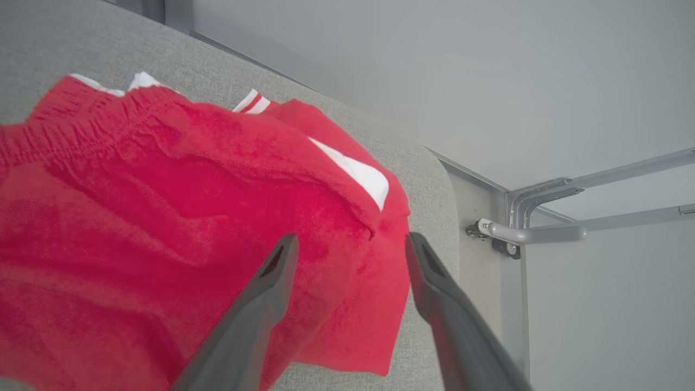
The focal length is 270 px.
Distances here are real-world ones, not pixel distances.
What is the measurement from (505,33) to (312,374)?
1.685 feet

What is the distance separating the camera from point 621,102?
484 millimetres

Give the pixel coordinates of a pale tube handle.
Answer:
(537,234)

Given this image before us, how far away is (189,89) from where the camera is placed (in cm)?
20.2

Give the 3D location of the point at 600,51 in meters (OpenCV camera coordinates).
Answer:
(0.402, -0.224, 0.403)

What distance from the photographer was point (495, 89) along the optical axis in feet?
1.680

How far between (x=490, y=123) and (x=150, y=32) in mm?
627

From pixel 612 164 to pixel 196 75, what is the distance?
0.920 metres

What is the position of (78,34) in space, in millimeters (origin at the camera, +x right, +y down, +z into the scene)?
(-189, -112, 178)

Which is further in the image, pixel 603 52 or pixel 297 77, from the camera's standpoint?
pixel 297 77

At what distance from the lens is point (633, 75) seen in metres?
0.426

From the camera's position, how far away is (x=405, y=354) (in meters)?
0.237

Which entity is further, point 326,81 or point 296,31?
point 326,81

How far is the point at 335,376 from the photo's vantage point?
204mm

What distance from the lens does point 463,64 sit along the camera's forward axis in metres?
0.472

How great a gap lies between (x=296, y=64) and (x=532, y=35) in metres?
0.407

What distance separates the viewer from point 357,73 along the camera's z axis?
530 millimetres

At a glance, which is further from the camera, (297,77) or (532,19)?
(297,77)
